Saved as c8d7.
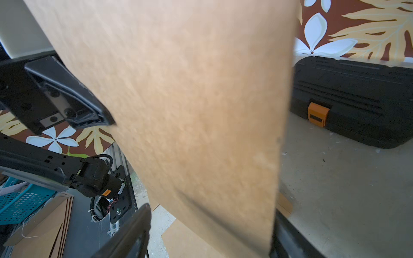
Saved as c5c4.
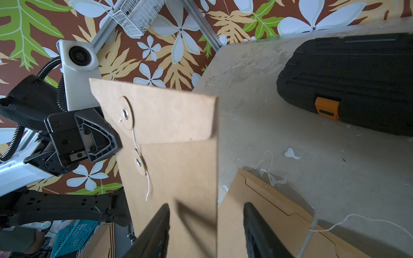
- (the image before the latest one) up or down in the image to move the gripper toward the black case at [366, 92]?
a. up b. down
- a
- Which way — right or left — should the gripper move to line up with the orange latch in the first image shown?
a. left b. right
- b
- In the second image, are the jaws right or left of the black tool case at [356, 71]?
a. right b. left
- b
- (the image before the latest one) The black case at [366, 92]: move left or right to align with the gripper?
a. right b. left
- b
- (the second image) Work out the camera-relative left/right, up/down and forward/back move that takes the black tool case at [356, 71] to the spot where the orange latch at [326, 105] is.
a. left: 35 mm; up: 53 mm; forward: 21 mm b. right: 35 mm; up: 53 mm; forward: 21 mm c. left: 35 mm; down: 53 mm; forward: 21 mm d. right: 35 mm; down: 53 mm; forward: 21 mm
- c
